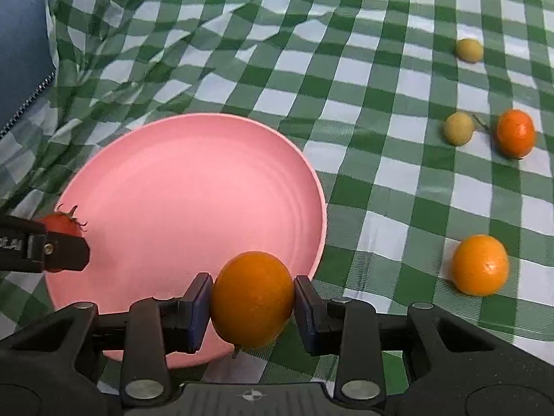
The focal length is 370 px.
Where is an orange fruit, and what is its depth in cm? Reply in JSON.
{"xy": [253, 287], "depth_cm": 12.7}
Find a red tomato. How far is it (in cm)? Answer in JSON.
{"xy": [59, 221], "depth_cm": 18.4}
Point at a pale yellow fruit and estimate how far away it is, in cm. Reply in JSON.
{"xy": [457, 130], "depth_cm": 26.3}
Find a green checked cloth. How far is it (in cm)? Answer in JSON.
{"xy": [305, 1], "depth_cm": 41.6}
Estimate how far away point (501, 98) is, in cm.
29.1
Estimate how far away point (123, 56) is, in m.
0.40
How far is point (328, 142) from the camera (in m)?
0.29
